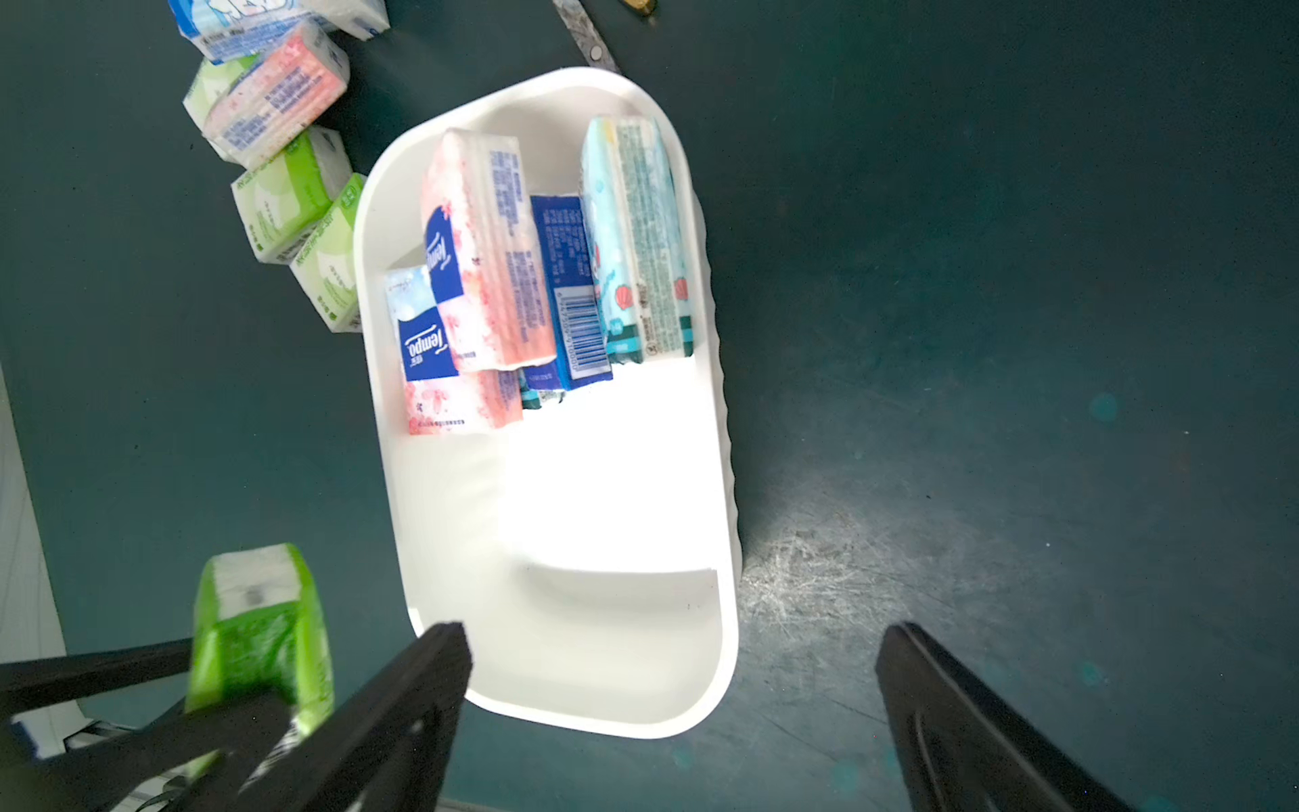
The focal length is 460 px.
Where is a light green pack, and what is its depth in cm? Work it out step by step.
Location: (286, 193)
Edge pixels: (246, 232), (349, 160)
Size in pixels = √((349 − 246)² + (232 − 160)²) = 126 px
Physical size ≈ 7.7 cm
Depth = focal length × physical size / size in pixels = 460 × 7.7 / 126 = 28.1 cm
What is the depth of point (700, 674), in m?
0.19
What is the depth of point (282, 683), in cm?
14.9
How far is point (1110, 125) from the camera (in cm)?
17.3
